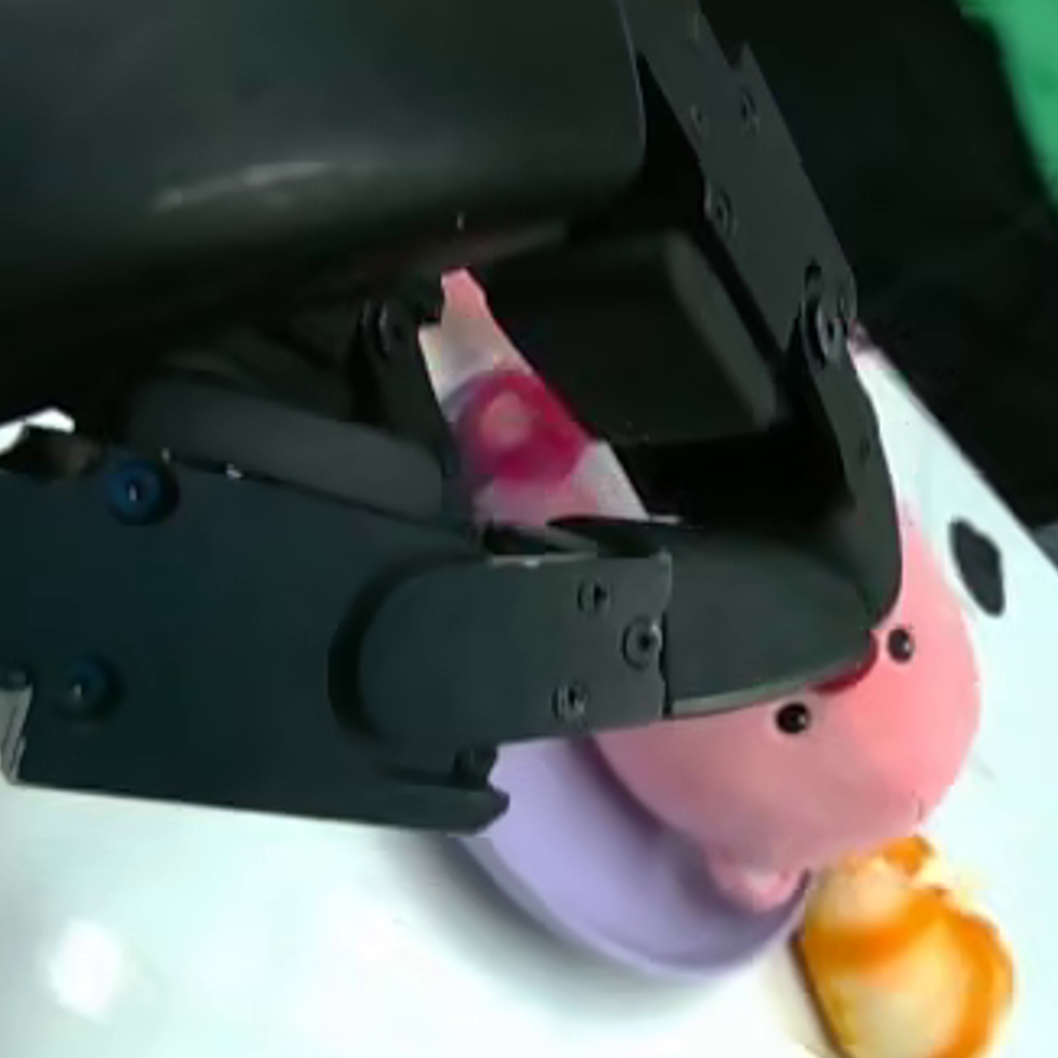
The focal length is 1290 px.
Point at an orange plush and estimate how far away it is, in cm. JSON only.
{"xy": [913, 978], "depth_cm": 43.7}
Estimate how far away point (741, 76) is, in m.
0.125
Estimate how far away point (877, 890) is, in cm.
45.3
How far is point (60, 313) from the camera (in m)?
0.061
